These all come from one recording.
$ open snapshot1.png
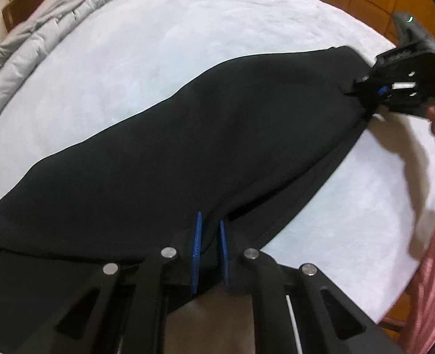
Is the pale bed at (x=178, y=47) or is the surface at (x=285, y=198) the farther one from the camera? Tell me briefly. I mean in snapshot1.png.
The farther one is the pale bed at (x=178, y=47).
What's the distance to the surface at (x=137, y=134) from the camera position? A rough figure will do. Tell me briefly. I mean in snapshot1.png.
Roughly 0.16 m from the viewpoint.
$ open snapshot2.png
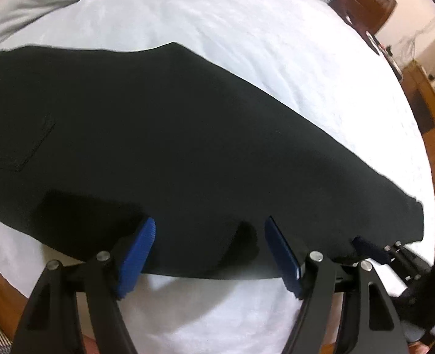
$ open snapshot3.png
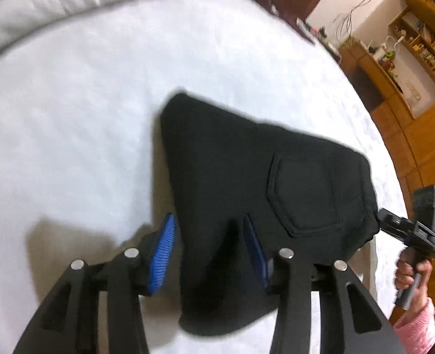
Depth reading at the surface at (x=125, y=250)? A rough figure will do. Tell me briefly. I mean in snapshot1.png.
It's roughly 0.12 m from the lens.
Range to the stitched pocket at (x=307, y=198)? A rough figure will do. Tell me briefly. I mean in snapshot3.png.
The camera is 0.18 m from the stitched pocket at (x=307, y=198).
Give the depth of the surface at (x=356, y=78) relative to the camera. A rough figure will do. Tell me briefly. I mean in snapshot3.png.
1.44 m.
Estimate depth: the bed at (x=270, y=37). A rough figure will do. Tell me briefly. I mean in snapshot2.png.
0.27 m from the camera.
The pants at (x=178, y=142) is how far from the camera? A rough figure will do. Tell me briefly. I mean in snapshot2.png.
0.15 m from the camera.
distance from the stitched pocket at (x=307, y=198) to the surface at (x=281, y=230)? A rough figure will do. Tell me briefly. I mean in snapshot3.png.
About 0.05 m apart.
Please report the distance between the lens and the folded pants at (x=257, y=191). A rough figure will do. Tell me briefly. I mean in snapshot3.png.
Close to 0.16 m.
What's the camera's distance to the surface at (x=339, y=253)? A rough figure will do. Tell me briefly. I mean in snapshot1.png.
Around 0.12 m.
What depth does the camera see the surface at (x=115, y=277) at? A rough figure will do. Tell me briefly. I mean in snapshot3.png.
It's about 0.06 m away.
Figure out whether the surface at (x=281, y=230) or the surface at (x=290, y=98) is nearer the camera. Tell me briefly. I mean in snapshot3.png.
The surface at (x=281, y=230), by the look of it.
